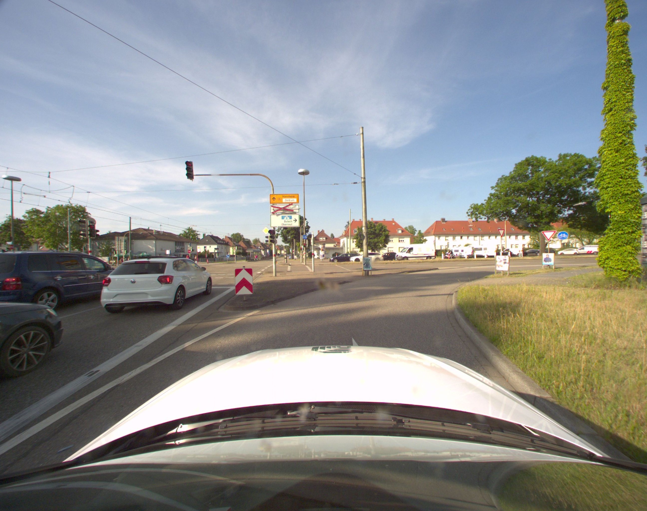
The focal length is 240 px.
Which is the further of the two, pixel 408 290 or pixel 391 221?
pixel 391 221

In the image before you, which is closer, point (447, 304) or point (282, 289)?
point (447, 304)

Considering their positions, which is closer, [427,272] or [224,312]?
[224,312]

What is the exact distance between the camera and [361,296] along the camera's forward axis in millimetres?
8656

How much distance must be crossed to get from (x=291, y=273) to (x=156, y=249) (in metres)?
67.1

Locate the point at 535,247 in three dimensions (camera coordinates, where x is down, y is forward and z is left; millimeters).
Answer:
(-1757, 63896, -54683)

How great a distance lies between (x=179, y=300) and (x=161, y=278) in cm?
77

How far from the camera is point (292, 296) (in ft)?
27.8

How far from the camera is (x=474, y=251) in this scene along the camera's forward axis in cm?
5185

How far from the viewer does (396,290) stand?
9907mm

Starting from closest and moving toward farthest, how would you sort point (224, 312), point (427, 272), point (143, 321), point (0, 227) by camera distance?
point (143, 321) < point (224, 312) < point (427, 272) < point (0, 227)

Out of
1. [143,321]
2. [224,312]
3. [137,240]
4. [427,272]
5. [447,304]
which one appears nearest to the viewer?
[143,321]

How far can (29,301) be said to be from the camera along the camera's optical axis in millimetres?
3273

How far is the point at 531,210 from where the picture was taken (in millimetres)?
32608

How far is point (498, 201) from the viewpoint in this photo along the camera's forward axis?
104 feet

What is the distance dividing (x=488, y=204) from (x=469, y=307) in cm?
3667

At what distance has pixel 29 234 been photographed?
174ft

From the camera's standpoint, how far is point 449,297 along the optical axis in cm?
845

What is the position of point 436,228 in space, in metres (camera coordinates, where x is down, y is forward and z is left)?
(-7.97, 76.24, -34.06)

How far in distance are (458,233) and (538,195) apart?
4155 centimetres

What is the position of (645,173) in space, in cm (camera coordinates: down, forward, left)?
(-628, 1905, -2499)

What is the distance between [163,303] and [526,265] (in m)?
30.5

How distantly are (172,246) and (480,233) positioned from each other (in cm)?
9697
